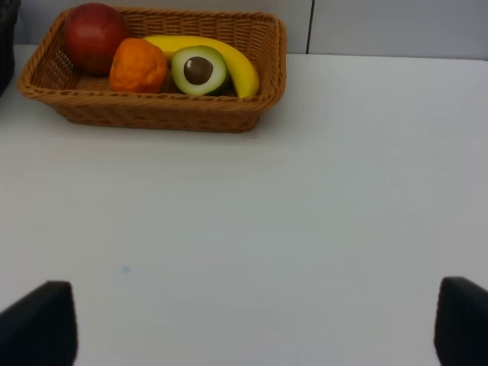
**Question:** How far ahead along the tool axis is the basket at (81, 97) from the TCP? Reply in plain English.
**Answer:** Roughly 39.2cm.

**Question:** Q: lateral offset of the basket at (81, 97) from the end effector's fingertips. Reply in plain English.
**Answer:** Just about 17.4cm left.

